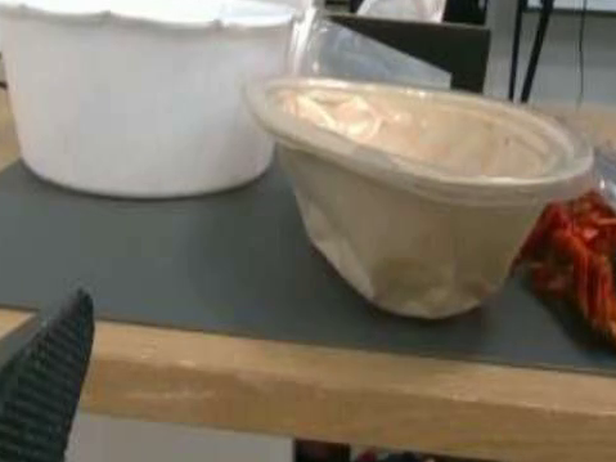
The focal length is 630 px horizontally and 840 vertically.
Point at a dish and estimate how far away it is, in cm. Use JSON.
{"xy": [426, 187], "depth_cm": 23.1}
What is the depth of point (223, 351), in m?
0.275
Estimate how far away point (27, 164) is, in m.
0.471
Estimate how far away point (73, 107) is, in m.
0.395
